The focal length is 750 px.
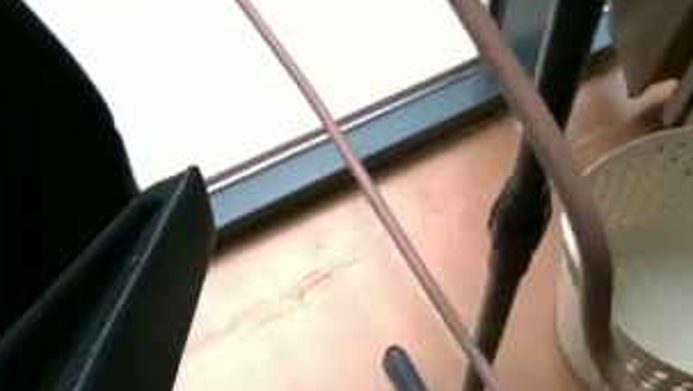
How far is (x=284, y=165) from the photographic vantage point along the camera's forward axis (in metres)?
1.363

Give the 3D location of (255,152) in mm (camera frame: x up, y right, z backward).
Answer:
(78, -162, -1375)

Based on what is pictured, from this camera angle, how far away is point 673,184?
108.5 cm

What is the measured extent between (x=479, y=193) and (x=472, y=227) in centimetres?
7.4

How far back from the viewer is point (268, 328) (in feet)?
4.110

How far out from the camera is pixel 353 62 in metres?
1.329

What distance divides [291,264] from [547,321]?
0.456 metres

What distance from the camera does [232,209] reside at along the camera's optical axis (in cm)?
132.6

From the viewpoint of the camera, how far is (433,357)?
3.916 feet

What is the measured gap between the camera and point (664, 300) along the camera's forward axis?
1157 mm

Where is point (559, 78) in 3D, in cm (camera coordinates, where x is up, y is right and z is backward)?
(5.0, 9.0, -30.8)

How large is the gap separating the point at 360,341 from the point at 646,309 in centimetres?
47.3

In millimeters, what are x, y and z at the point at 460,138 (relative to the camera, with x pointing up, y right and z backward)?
(110, 222, -1417)

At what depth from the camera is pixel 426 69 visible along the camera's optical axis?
1.417 meters

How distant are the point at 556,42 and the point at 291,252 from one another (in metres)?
1.055

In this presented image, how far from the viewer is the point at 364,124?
1.379 metres

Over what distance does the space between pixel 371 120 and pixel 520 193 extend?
1.013 metres

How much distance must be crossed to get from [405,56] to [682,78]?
497 millimetres
